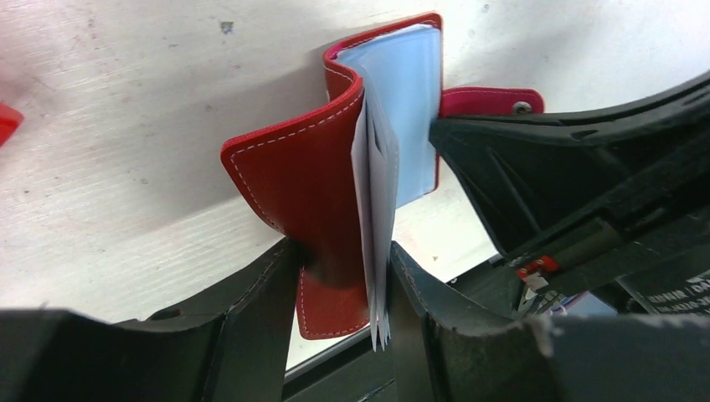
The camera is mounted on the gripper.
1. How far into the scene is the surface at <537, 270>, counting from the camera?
It's roughly 16.1cm from the lens.
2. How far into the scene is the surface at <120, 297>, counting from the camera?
It's roughly 16.7cm from the lens.
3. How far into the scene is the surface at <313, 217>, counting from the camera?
It's roughly 13.0cm from the lens.
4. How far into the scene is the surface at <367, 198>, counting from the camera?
It's roughly 12.5cm from the lens.
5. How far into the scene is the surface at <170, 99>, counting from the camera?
It's roughly 13.6cm from the lens.
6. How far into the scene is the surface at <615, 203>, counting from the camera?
It's roughly 12.9cm from the lens.
